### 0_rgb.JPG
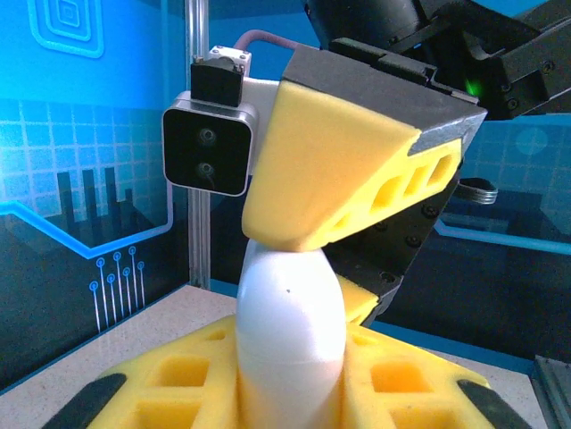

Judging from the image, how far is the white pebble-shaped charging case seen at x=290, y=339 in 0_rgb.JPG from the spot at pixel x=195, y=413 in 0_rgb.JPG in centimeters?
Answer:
Approx. 1.9 cm.
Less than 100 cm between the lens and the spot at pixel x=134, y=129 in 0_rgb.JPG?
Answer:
Yes.
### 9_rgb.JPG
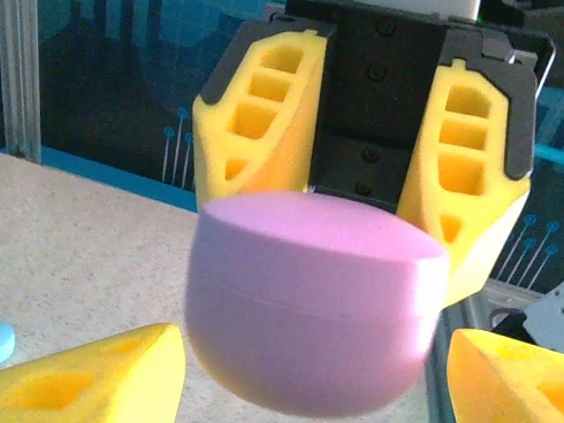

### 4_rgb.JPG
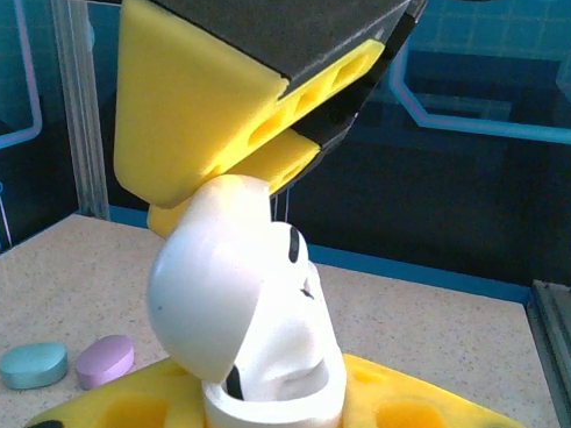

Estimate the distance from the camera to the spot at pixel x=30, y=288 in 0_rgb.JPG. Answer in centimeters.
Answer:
Approx. 52.5 cm.
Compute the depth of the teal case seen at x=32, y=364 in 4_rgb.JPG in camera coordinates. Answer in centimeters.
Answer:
Approx. 41.1 cm.
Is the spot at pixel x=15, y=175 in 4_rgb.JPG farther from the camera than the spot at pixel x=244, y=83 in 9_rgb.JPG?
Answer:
Yes.
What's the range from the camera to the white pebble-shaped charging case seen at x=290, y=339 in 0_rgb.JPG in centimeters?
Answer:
Approx. 5.8 cm.
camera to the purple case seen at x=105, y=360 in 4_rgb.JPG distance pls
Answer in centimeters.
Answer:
Approx. 42.5 cm.
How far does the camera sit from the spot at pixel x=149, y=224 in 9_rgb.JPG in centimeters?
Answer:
Approx. 66.9 cm.
